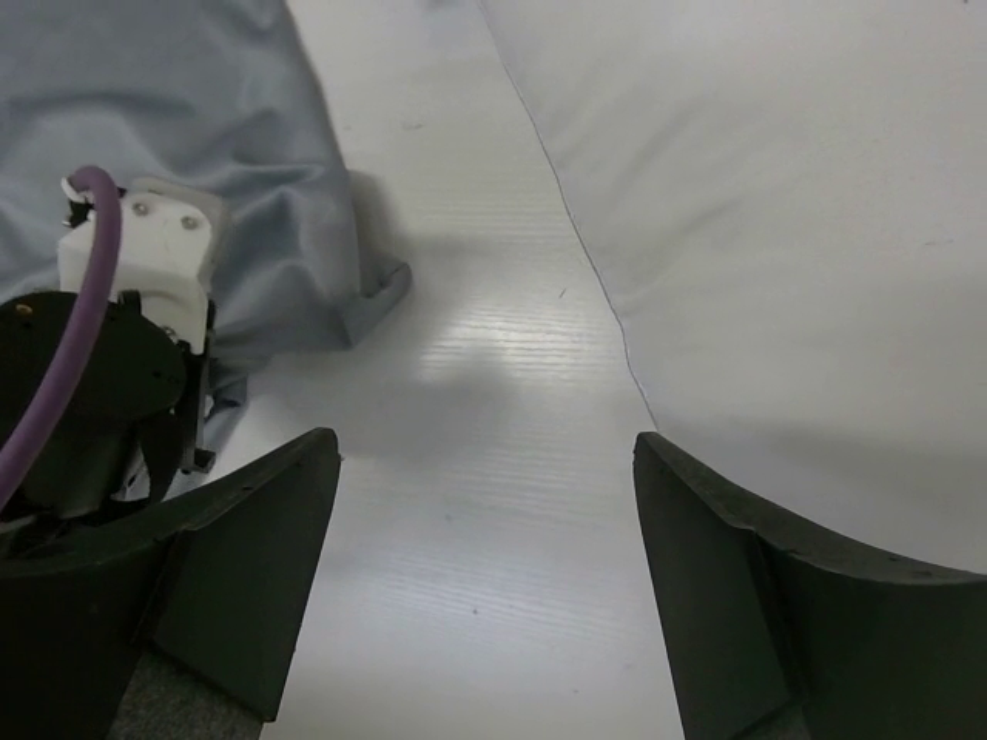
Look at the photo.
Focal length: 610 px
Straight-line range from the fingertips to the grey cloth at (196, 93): 422 mm.
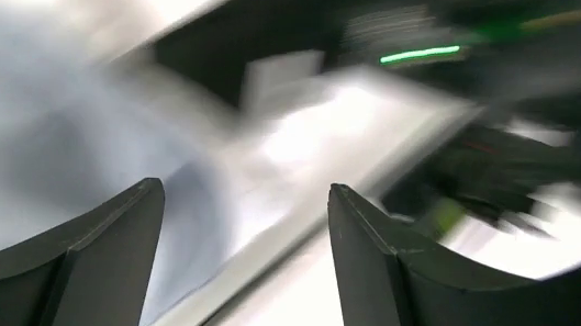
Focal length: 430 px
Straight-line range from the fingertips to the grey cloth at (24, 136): 315 mm.
